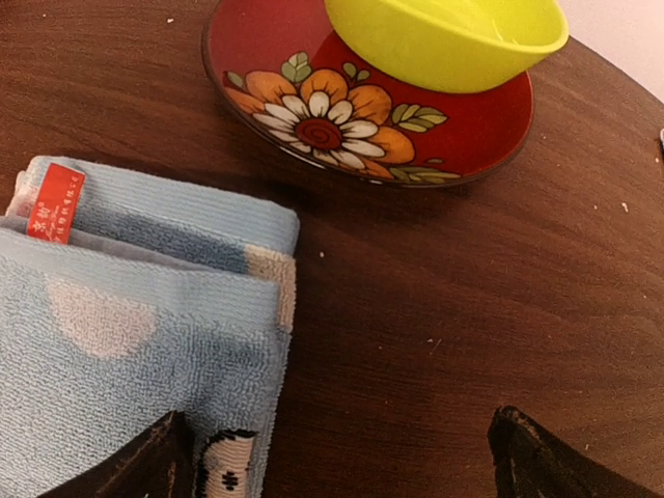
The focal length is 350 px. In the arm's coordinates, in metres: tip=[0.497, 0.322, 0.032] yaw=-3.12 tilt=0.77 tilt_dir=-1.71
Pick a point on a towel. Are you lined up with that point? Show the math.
Towel: pixel (201, 258)
Spot straight below the gripper: (335, 427)
Offset right in the image ≈ -0.044 m
Offset up in the image ≈ 0.053 m
Image right, in the arm's axes = (cos(yaw), sin(yaw)) = (cos(-3.12), sin(-3.12)) = (-1.000, -0.022)
Image up, in the arm's axes = (-sin(yaw), cos(yaw)) = (0.022, -1.000)
Move = offset right × image right + offset up × image up = -0.044 × (-1.000, -0.022) + 0.053 × (0.022, -1.000) = (0.045, -0.052) m
Target = tip + move = (0.497, 0.322) + (0.045, -0.052) = (0.542, 0.270) m
Distance to move = √(0.045² + (-0.052)²) = 0.069 m
Lined up (within 0.02 m)? 0.069 ≥ 0.02, so no
